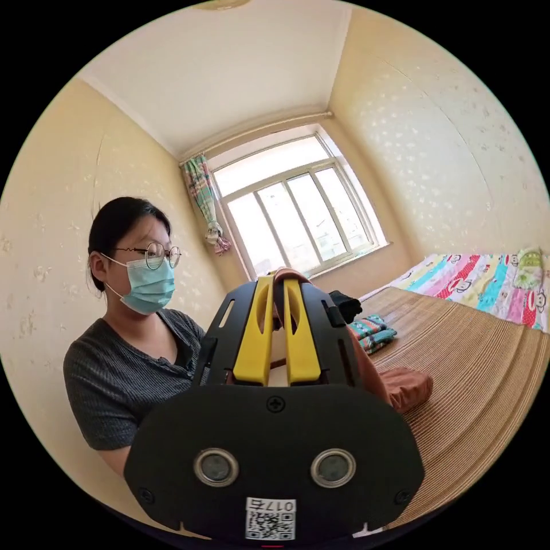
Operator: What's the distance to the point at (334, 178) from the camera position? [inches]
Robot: 67.8
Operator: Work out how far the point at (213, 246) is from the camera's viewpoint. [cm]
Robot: 160.8
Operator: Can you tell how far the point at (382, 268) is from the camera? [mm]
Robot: 1544
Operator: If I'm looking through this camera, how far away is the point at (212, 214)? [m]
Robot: 1.519
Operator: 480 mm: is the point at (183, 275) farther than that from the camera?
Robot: Yes
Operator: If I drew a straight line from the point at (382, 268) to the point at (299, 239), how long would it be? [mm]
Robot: 996
